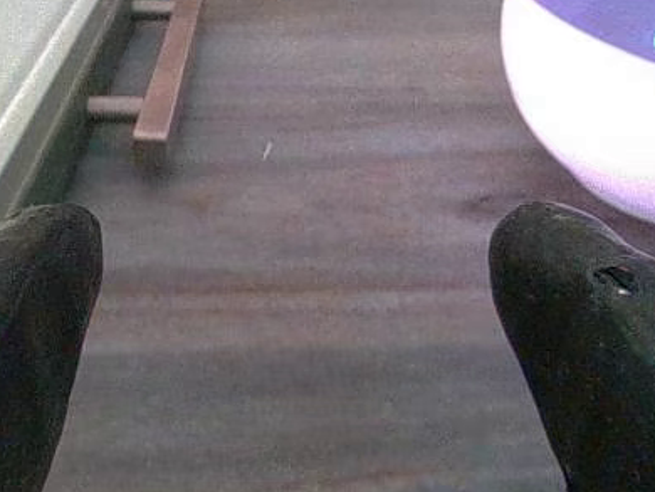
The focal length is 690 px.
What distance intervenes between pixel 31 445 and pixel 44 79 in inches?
6.88

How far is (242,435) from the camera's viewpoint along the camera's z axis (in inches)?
5.90

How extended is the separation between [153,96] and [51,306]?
159 millimetres

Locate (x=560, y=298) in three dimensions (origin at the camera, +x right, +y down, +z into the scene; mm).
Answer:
(27, 6, 84)

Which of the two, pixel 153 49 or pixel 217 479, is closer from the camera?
pixel 217 479

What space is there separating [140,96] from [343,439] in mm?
145

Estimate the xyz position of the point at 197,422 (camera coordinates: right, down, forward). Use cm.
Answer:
(-2.9, 3.9, 15.1)

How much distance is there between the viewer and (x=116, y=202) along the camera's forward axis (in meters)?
0.201

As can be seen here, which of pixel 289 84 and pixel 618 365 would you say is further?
pixel 289 84

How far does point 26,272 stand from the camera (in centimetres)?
7.1

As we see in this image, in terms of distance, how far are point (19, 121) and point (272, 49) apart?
0.127 m

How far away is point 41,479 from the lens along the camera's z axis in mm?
76

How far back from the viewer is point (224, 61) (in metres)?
0.278

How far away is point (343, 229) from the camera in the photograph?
0.667 feet

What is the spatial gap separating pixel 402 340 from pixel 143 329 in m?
0.064

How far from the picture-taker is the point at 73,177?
0.678 ft

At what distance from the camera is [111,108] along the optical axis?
219mm

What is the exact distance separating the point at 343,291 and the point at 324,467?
2.01 inches

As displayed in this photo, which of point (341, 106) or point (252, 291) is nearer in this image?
point (252, 291)

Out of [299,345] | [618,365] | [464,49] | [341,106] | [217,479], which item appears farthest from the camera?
[464,49]

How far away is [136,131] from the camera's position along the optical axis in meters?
0.207

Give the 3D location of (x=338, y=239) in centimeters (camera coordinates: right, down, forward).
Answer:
(0.3, -0.2, 20.0)

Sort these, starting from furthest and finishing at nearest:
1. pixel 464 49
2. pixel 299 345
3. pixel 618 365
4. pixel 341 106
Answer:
pixel 464 49 > pixel 341 106 > pixel 299 345 > pixel 618 365
